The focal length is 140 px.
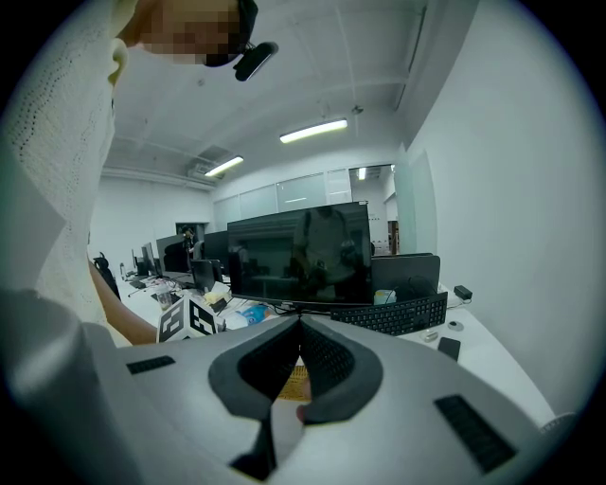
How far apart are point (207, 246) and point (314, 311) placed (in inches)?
45.68

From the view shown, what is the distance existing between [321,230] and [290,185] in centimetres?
288.3

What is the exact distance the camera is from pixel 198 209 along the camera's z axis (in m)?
3.638

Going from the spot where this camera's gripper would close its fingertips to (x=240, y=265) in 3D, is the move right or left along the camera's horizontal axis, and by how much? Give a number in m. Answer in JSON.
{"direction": "left", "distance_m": 0.275}

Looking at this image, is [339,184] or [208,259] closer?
[208,259]

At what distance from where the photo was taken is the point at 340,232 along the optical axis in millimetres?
469

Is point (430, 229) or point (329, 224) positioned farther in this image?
point (430, 229)

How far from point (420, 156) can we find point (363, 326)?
2518 millimetres

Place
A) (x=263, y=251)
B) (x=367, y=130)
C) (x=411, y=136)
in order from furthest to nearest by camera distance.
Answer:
(x=367, y=130), (x=411, y=136), (x=263, y=251)

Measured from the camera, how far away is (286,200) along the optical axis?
123.08 inches

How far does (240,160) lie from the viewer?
102.52 inches

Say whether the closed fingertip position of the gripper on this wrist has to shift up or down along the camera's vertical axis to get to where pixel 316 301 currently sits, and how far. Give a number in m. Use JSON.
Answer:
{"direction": "down", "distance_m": 0.153}

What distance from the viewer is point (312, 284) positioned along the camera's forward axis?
498 mm

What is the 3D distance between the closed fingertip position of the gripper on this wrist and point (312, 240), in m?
0.400

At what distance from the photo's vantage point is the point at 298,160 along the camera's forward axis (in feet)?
9.429

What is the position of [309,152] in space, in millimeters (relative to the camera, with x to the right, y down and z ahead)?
(133, -2007, 2770)

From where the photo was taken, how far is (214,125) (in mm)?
2068

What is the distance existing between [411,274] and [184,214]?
4.733 meters

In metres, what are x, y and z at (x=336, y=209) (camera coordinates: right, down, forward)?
(0.115, -0.120, 0.474)

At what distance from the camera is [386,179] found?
2.610 meters

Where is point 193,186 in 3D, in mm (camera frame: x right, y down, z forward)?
(-3105, -1666, 3305)

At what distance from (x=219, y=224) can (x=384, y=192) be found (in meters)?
4.420

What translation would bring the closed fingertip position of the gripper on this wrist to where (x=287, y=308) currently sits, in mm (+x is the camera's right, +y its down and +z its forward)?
(-70, 262, 563)

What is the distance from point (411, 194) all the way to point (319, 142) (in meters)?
2.100

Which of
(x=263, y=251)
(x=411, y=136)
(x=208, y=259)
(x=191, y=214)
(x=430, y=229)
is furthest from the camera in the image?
(x=191, y=214)

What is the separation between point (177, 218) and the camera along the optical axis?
307.4 centimetres
